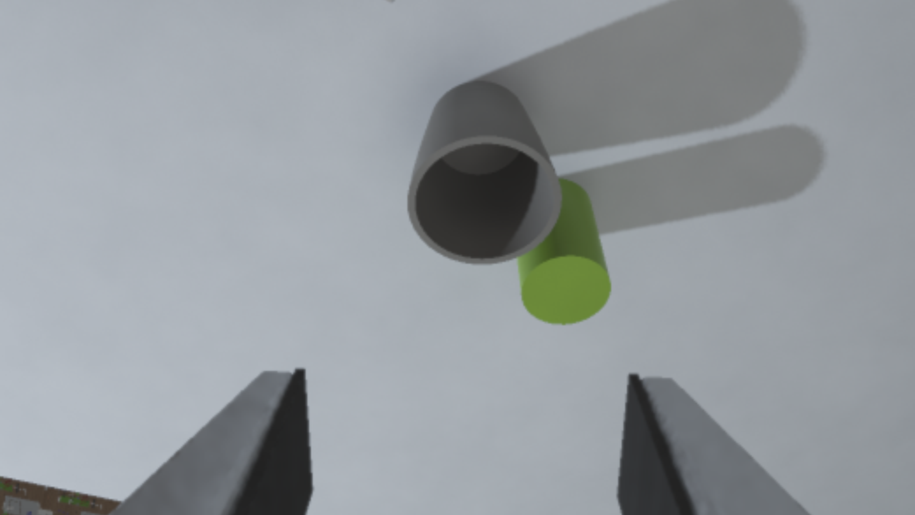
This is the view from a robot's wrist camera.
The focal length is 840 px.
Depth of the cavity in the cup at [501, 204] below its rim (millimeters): 44
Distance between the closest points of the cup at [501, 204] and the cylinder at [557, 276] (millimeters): 8
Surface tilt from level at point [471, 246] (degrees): 84
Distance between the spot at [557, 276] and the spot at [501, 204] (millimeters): 34
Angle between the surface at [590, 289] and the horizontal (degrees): 0
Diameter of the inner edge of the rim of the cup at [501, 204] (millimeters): 45
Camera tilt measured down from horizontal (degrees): 52
